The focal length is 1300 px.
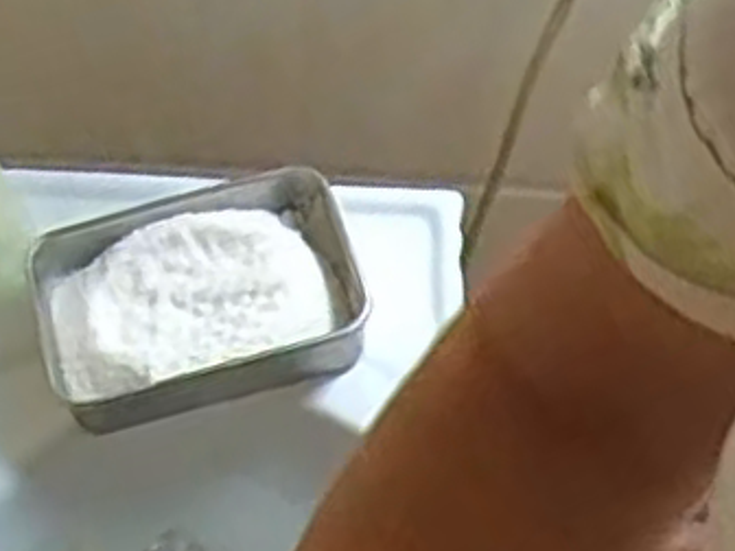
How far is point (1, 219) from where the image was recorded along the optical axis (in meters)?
0.61

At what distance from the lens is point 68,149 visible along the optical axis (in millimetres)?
888

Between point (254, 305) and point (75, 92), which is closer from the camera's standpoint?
point (254, 305)

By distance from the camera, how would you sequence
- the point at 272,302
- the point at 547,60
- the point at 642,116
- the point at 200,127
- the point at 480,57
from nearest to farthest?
1. the point at 642,116
2. the point at 272,302
3. the point at 547,60
4. the point at 480,57
5. the point at 200,127

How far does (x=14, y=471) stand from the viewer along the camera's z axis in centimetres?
56.9

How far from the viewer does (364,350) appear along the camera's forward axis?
1.971 ft

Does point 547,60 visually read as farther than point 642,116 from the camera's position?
Yes

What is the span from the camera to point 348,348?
593 millimetres

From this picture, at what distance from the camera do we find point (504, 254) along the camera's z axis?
898mm

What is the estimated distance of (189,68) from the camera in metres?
0.85

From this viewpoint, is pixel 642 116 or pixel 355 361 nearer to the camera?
pixel 642 116

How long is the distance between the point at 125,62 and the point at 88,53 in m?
0.03

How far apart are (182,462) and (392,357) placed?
0.356 ft

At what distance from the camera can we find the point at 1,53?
811mm

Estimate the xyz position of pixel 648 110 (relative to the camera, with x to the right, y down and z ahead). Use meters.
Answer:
(0.056, -0.033, 0.269)

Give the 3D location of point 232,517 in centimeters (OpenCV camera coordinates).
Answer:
(-6.4, 11.5, 61.0)

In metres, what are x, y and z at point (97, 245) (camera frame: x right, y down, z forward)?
(-0.128, -0.014, 0.609)

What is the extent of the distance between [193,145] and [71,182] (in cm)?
24.6

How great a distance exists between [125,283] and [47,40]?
0.925 ft

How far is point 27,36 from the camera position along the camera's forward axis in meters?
0.80

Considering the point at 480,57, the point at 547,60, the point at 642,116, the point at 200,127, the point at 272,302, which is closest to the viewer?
the point at 642,116

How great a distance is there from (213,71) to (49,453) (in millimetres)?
358

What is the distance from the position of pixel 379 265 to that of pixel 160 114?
0.992ft
